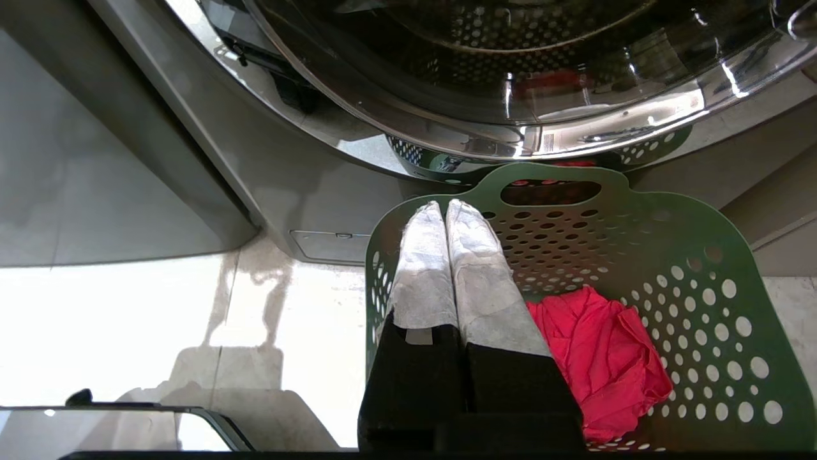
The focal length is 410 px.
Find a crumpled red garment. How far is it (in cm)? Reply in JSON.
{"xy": [600, 358], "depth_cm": 54.6}
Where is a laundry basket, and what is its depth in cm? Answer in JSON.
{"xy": [638, 255], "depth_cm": 50.4}
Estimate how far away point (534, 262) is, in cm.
56.9
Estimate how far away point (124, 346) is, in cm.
68.3
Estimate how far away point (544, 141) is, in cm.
38.8
